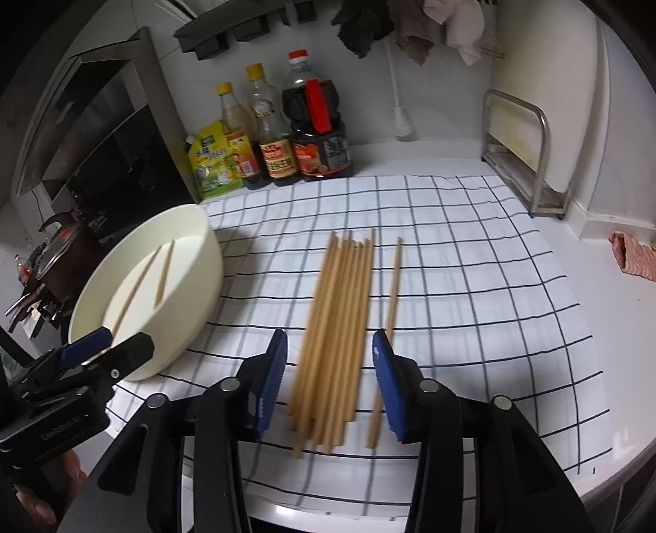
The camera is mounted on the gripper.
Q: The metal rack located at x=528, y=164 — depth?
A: 26.1 cm or so.
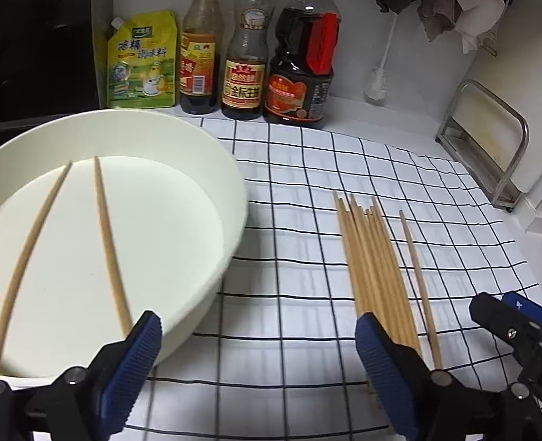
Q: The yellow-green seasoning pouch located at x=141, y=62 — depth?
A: 42.8 cm or so.
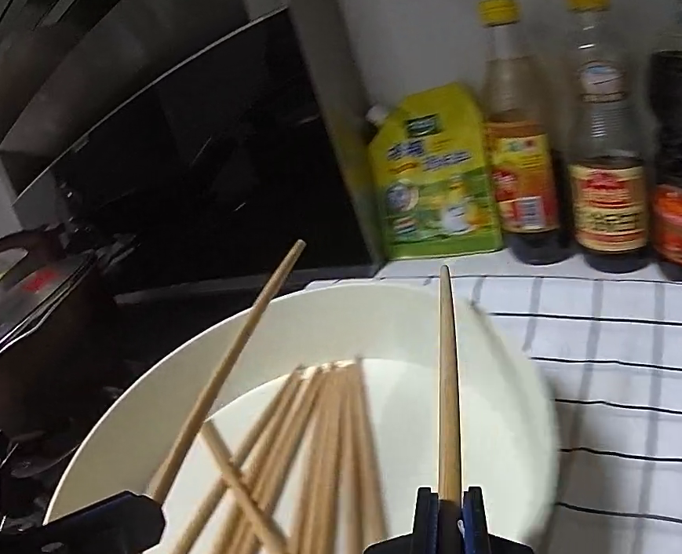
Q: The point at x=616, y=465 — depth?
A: 20.9 cm or so.
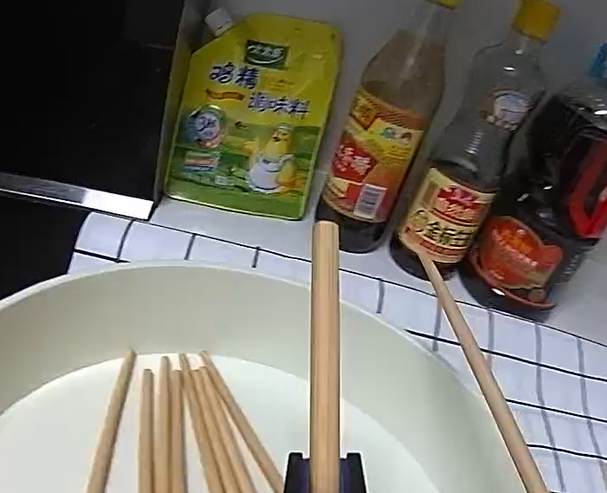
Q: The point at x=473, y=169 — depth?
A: 40.4 cm or so.
